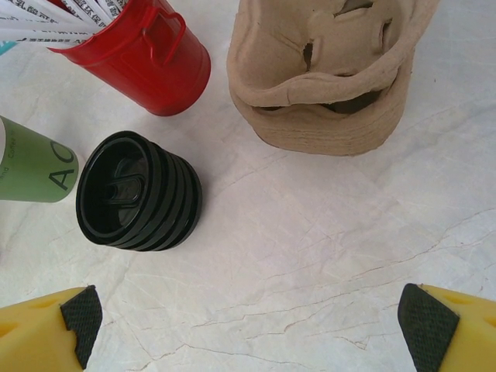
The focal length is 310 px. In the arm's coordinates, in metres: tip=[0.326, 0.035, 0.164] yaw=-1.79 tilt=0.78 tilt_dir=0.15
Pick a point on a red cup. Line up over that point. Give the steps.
Red cup: pixel (147, 54)
Going straight down, the gripper lands at: (318, 280)
Offset right in the image: about -0.108 m
Offset up in the image: about 0.174 m
Image right, in the arm's axes = (cos(yaw), sin(yaw)) = (cos(-1.79), sin(-1.79)) = (-0.217, -0.976)
Image up, in the arm's axes = (-sin(yaw), cos(yaw)) = (0.976, -0.217)
Move = offset right * image right + offset up * image up = -0.108 * (-0.217, -0.976) + 0.174 * (0.976, -0.217) = (0.193, 0.068) m
New position = tip + move = (0.326, 0.035) + (0.193, 0.068) = (0.519, 0.103) m
Distance to move = sqrt(0.193^2 + 0.068^2) = 0.205 m
Lined up before moving (within 0.02 m)? 0.205 >= 0.02, so no
